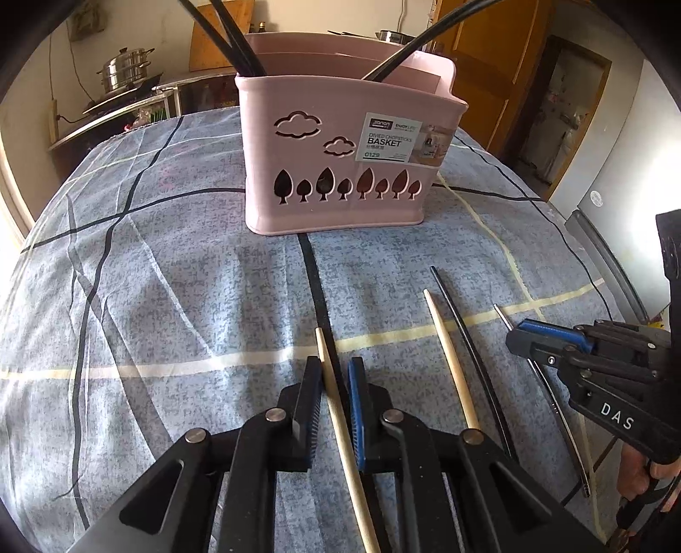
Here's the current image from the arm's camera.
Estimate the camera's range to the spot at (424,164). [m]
Close to 0.163 m.
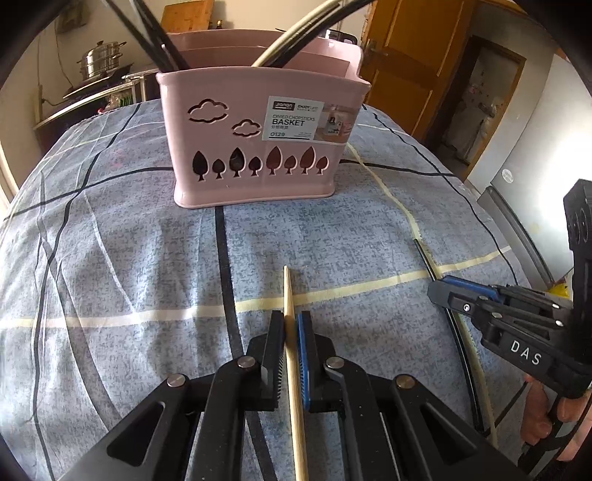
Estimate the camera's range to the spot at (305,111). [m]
Close to 0.132 m.
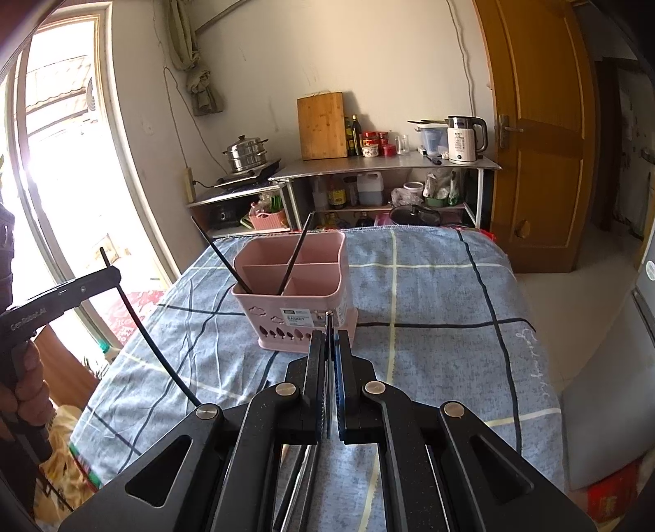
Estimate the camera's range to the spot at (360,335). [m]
Close to 0.362 m.
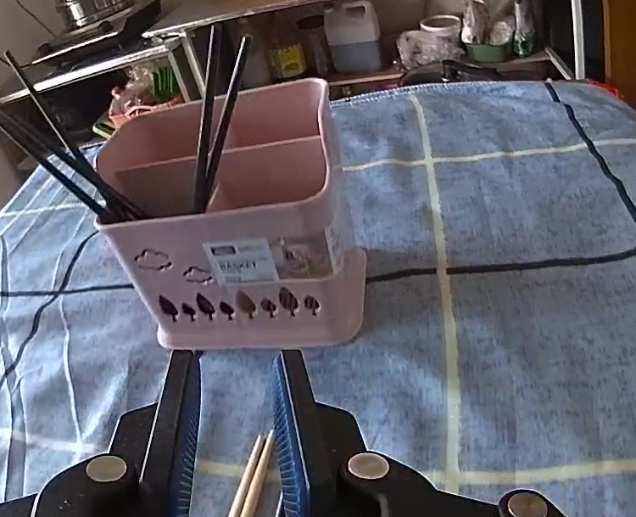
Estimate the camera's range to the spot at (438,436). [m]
Close to 0.266 m.
